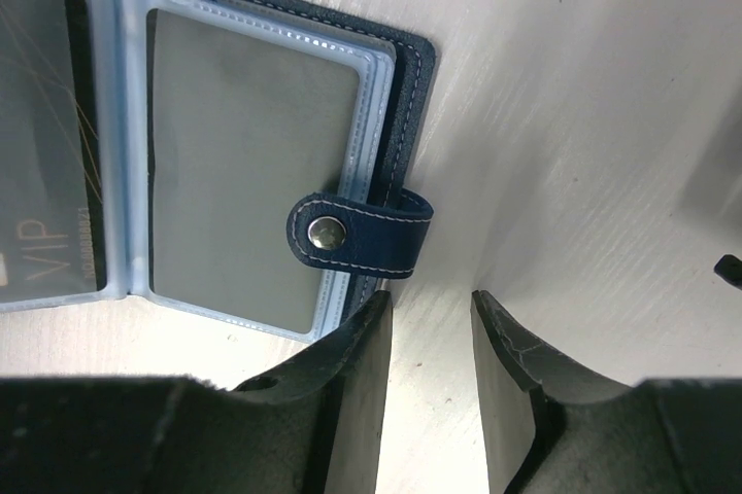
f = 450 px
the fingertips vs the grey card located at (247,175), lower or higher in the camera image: lower
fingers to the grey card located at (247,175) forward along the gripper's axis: 1.5 cm
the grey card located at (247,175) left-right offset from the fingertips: left by 5.2 cm
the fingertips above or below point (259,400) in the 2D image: above
